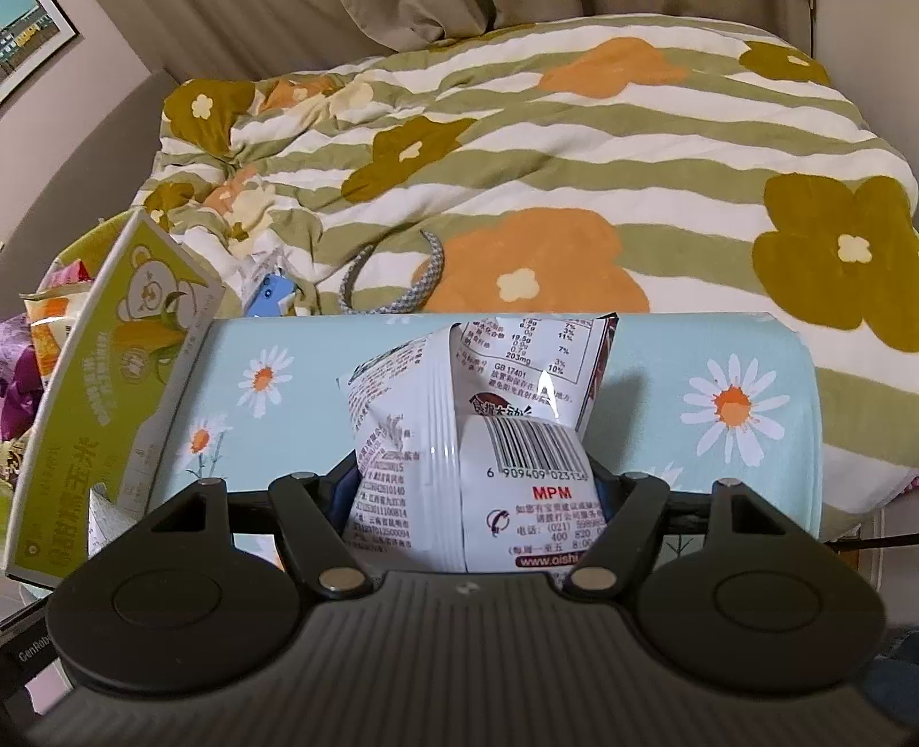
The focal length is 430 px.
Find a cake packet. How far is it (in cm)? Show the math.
Location: (470, 418)
Endpoints: (356, 443), (581, 446)
Span in pixels = √((581 - 356)² + (446 - 443)²) = 225 px
Physical span ≈ 6.2 cm
Distance from the camera = focal length · physical span / span in pixels = 430 · 6.2 / 225 = 11.8 cm
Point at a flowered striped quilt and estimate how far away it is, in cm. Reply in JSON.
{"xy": [607, 162], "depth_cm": 52.3}
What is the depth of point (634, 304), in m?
0.409
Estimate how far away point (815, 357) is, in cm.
31.1
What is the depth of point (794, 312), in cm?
33.7
